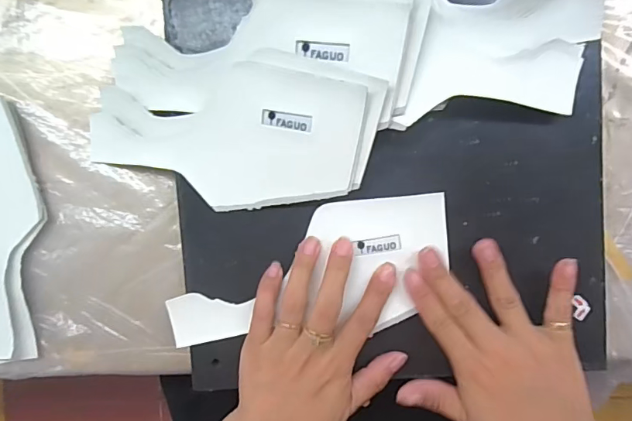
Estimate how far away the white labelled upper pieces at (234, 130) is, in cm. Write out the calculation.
Endpoints: (91, 156), (366, 119)
Actual size ≈ 19.8 cm
Apparent size = sqrt((366 - 91)^2 + (156 - 119)^2) = 277 px
Focal length ≈ 460 px
Distance from the camera = focal length * actual size / apparent size = 460 * 19.8 / 277 = 32.9 cm
